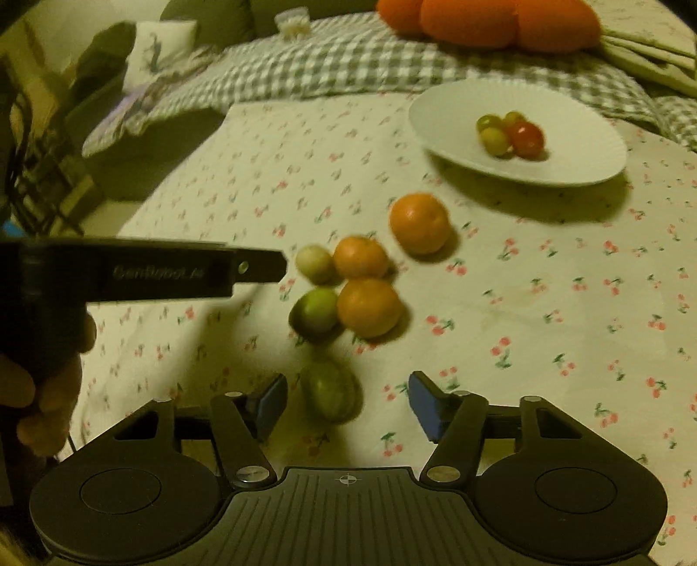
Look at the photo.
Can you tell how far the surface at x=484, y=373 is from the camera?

16.5cm.

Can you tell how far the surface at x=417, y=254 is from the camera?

22.2cm.

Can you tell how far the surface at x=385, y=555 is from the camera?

3.8cm.

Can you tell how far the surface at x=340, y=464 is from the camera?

15.7cm.

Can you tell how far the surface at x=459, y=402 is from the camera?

9.3cm.

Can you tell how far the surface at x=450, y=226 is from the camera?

20.8cm.

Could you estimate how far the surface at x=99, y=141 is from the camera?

Roughly 77.9cm from the viewpoint.

